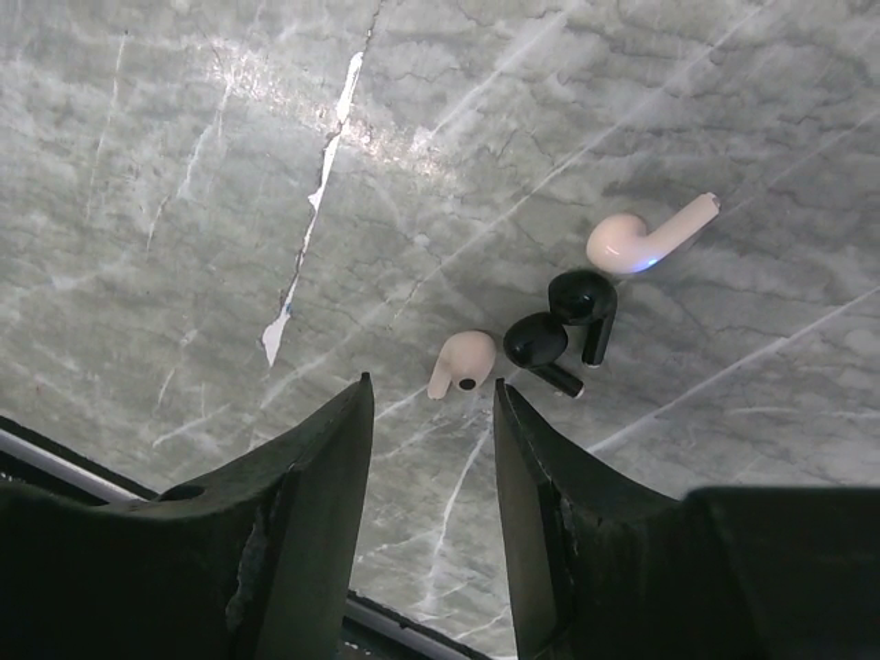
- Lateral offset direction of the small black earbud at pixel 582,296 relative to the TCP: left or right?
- I'd say right.
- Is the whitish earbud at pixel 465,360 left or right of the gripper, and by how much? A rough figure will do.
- Maybe 0.01 m to the right.
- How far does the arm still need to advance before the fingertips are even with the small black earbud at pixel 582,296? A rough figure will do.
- 0.02 m ahead.
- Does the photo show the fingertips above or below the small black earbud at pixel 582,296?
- The fingertips appear below the small black earbud at pixel 582,296 in the photo.
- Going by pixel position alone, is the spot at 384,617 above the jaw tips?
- No.
